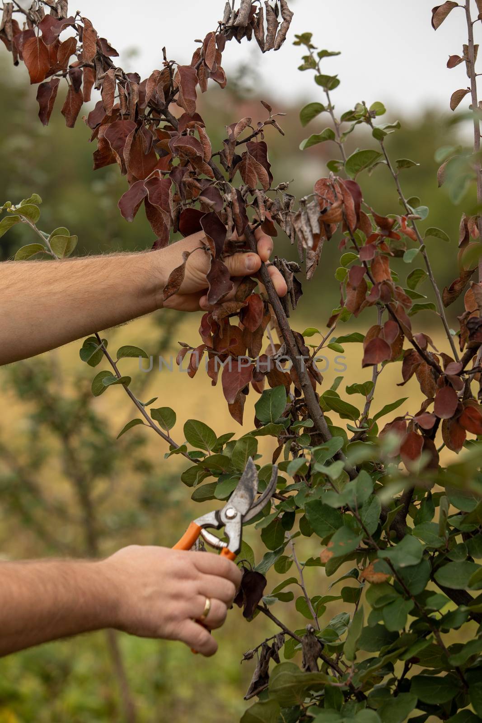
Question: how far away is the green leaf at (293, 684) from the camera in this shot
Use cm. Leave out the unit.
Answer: 90.4

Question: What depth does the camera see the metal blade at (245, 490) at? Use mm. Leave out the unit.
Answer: 991

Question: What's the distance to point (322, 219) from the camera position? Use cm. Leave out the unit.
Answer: 94.4

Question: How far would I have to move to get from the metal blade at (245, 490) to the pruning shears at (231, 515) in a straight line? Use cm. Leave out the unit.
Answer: 2.9

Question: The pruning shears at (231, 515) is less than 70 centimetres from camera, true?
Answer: no

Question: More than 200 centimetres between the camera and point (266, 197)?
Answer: no

